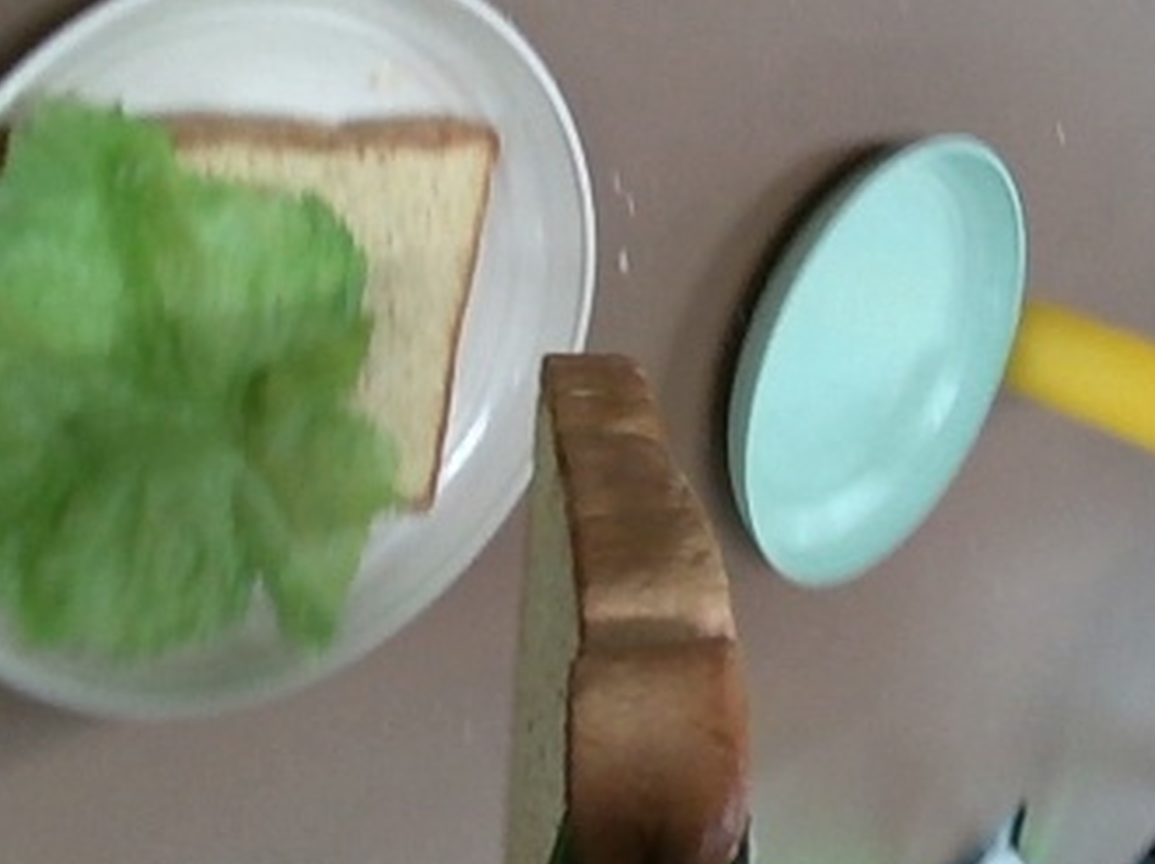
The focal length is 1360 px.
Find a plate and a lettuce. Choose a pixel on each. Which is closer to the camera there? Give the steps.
Plate: pixel (519, 236), depth: about 40.7 cm
Lettuce: pixel (99, 393), depth: about 29.3 cm
Compare the depths: 29.3 < 40.7
Answer: lettuce
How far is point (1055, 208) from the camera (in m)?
0.72
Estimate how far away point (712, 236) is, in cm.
50.2
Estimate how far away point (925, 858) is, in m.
0.92
